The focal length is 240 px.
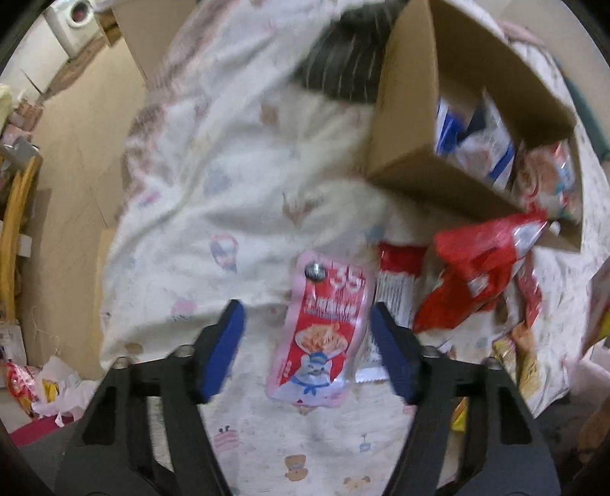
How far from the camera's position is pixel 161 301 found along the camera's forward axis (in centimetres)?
14.4

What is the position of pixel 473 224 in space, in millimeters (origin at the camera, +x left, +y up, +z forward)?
(-168, 21, 193)

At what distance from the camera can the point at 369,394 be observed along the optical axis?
5.82 inches

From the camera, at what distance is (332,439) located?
0.439 ft

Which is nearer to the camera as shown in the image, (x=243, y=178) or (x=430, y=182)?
(x=430, y=182)

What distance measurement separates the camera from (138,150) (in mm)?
210

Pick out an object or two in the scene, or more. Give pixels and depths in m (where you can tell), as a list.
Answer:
- red-and-white packet [397,282]: 0.162 m
- floor [76,153]
- pink snack pouch [324,328]: 0.154 m
- box [412,172]: 0.134 m
- dark striped cloth [343,65]: 0.176 m
- crumpled red bag [477,267]: 0.115 m

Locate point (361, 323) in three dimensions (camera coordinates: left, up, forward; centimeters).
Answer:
(-3.9, -5.6, 15.9)

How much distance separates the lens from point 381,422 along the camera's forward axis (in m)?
0.14

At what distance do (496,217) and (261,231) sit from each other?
19.5 centimetres

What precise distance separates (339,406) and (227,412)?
8.2cm

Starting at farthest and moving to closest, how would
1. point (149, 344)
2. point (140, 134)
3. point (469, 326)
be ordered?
1. point (140, 134)
2. point (469, 326)
3. point (149, 344)

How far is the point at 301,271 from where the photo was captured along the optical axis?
0.16 meters

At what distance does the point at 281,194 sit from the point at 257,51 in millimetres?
190

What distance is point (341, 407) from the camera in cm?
14.3

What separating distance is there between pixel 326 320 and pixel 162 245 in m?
0.14

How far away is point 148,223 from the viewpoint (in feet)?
0.54

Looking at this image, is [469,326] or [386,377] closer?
[386,377]
